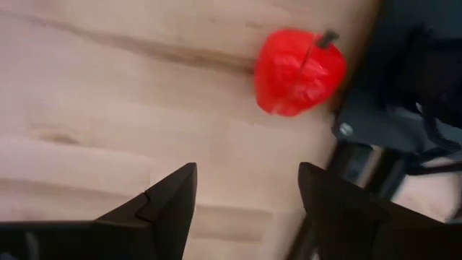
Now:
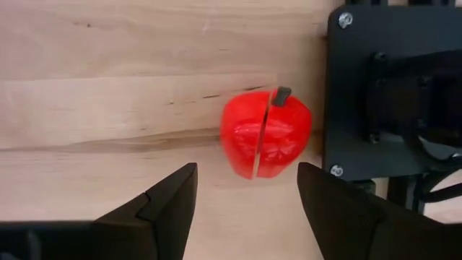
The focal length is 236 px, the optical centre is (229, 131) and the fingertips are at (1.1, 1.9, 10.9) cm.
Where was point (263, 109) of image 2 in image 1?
[305, 47]
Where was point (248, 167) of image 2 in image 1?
[273, 100]
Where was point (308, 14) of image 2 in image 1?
out of view
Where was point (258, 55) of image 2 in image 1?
out of view
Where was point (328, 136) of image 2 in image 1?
[349, 94]
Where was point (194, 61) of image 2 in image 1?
out of view
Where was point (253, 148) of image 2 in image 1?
[285, 82]
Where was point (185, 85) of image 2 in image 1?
[234, 8]
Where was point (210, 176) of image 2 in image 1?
[229, 105]
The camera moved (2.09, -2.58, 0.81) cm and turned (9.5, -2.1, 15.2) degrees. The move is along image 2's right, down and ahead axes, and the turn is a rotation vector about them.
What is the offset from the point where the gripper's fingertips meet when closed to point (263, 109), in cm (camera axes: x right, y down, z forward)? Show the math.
Match in image 1: (305, 47)
Lens distortion: small
With the camera's turn undone = (305, 47) rotated by (-9.5, 2.1, -15.2) degrees = (292, 71)
Shift in y = 71 - 109 = -38 px
Pixels from centre = 71 - 131 = -60 px
Depth = (focal length * move down - pixels from centre * move ahead) / shift = (236 * (-2.58) - (-60) * 0.81) / (-38) = (-608.88 - (-48.6)) / (-38) = -560.28 / (-38) = 14.7 cm
Right of the camera = (x - centre x) * depth / focal length = (263 - 229) * 14.7 / 236 = 2.1 cm
Down from the camera = (y - centre y) * depth / focal length = (109 - 131) * 14.7 / 236 = -1.4 cm
Offset = (right, down, depth) - fingertips = (2.1, -1.4, 14.7) - (1.1, 1.9, 10.9) = (1.0, -3.3, 3.8) cm
If I closed now, would that point be between the fingertips? no
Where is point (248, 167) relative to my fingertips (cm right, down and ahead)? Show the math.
Match in image 1: (273, 100)
Lens distortion: small
With the camera's turn undone = (273, 100) rotated by (-9.5, 2.1, -15.2) degrees = (277, 127)
Shift in y = 127 - 167 = -40 px
Pixels from centre = 127 - 131 = -4 px
Depth = (focal length * move down - pixels from centre * move ahead) / shift = (236 * (-2.58) - (-4) * 0.81) / (-40) = (-608.88 - (-3.24)) / (-40) = -605.64 / (-40) = 15.1 cm
Right of the camera = (x - centre x) * depth / focal length = (248 - 229) * 15.1 / 236 = 1.2 cm
Down from the camera = (y - centre y) * depth / focal length = (167 - 131) * 15.1 / 236 = 2.3 cm
Offset = (right, down, depth) - fingertips = (1.2, 2.3, 15.1) - (1.1, 1.9, 10.9) = (0.1, 0.4, 4.2) cm
If I closed now, would that point be between the fingertips? no
